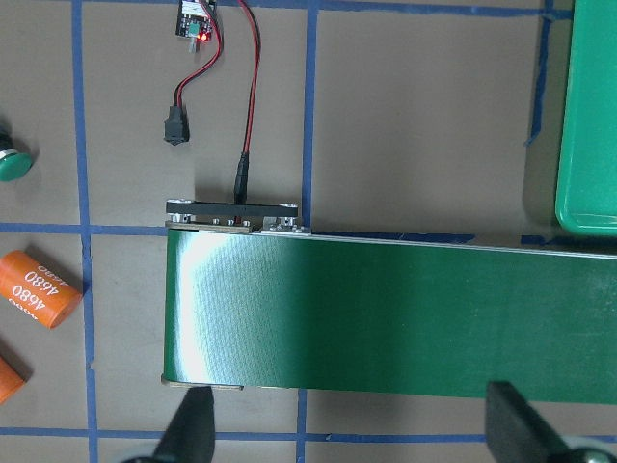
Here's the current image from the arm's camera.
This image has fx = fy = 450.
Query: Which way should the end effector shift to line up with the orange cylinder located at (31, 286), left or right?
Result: left
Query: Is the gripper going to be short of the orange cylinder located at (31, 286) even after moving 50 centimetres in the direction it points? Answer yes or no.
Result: No.
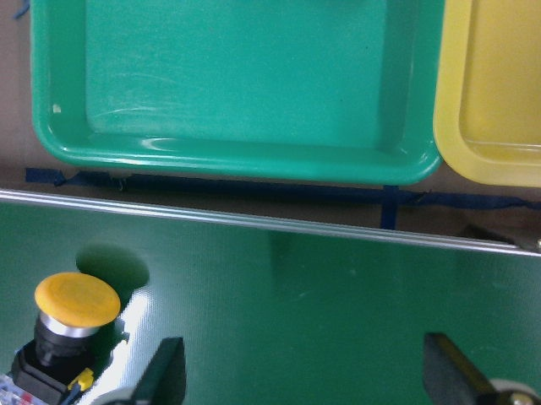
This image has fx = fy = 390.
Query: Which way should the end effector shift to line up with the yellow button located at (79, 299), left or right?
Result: left
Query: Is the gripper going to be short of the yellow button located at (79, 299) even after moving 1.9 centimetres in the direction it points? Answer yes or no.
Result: Yes.
